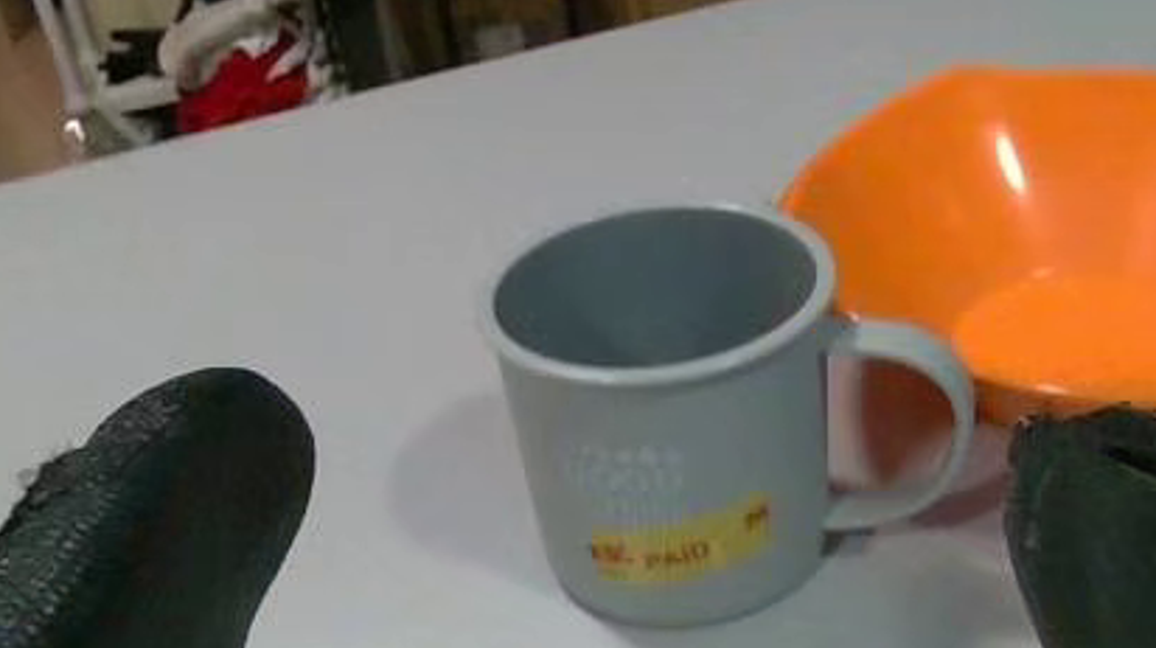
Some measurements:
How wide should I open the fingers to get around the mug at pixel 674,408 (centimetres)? 9.7
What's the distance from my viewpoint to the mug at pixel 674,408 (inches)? 9.4
